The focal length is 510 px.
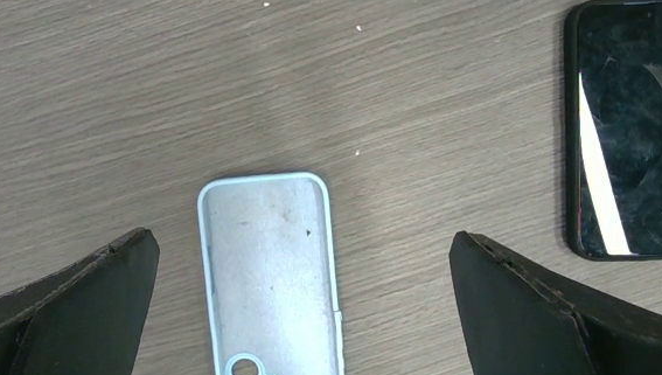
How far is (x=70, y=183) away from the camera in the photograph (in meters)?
0.299

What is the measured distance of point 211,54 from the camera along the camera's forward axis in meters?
0.295

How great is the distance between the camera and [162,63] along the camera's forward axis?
0.295 metres

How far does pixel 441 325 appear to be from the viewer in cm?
30.9

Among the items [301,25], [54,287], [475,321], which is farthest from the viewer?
[301,25]

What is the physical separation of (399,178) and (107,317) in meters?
0.214

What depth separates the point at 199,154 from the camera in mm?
299

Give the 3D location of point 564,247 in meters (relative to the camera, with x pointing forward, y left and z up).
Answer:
(0.307, -0.141, -0.036)

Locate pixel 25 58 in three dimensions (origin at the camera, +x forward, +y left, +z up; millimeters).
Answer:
(293, 182, 77)

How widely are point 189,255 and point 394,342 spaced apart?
135mm

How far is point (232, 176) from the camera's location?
30.1cm

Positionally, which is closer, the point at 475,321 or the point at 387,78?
the point at 475,321

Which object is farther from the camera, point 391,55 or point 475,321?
point 391,55

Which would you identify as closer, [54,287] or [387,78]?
[54,287]

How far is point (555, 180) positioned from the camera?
11.96 inches

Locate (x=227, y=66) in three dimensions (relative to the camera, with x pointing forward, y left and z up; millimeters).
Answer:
(295, 61, 72)

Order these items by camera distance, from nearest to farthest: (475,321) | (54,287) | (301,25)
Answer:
(54,287) < (475,321) < (301,25)

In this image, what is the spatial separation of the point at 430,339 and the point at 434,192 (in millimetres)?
90

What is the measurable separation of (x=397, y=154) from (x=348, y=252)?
0.215ft

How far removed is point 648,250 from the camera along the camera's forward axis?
29.6 cm

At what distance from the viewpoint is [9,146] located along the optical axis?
0.297 m

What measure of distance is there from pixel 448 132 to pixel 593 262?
0.118m
